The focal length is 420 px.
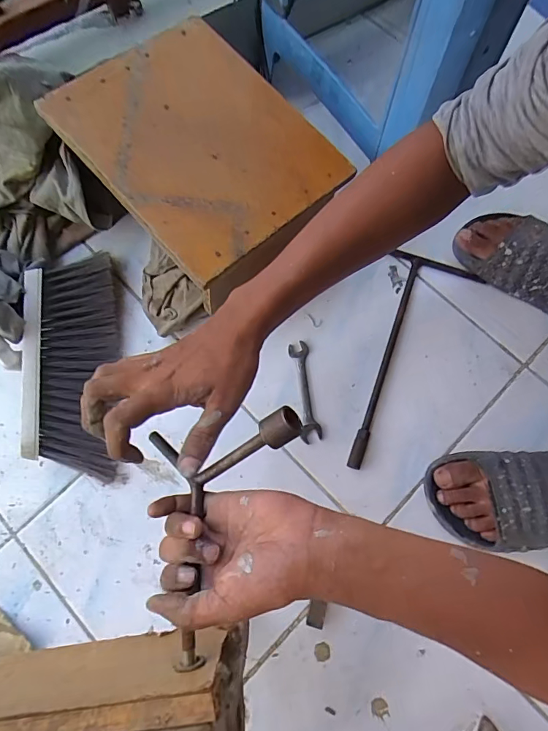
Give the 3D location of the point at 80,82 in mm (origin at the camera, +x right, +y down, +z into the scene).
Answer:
(-216, -316, 469)

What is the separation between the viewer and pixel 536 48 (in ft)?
0.885

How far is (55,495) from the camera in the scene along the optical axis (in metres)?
0.511

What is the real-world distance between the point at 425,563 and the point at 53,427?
429 mm

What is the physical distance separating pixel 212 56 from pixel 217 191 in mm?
170

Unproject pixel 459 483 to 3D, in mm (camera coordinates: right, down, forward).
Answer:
(214, 136, 485)

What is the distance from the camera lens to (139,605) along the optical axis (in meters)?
0.475

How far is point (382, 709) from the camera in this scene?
1.471ft

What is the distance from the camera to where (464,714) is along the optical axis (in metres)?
0.447

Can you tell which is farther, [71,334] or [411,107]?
[71,334]

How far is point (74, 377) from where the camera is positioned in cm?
51.7

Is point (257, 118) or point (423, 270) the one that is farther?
point (423, 270)

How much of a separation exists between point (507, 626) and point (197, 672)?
208 millimetres

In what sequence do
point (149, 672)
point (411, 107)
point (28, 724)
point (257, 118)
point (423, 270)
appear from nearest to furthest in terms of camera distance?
point (28, 724), point (149, 672), point (411, 107), point (257, 118), point (423, 270)

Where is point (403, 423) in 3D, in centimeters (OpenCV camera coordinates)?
(16.3, 7.3, 52.9)

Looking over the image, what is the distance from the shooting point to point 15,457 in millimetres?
525

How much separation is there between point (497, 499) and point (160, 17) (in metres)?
0.773

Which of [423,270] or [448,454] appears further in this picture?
[423,270]

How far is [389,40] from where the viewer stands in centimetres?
70.1

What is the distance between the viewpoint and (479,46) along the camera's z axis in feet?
1.227

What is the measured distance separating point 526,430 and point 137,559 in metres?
0.495

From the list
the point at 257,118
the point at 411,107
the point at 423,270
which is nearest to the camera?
the point at 411,107

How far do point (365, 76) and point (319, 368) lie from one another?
53.4 cm
